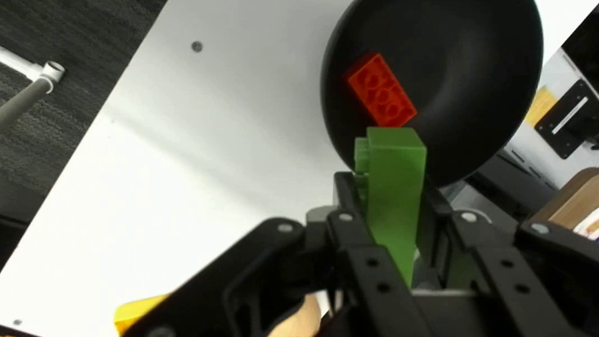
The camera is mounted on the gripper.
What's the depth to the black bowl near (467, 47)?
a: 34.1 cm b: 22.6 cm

a

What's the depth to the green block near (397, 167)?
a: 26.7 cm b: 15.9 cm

b

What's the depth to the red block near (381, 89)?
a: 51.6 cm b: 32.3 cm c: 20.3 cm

b

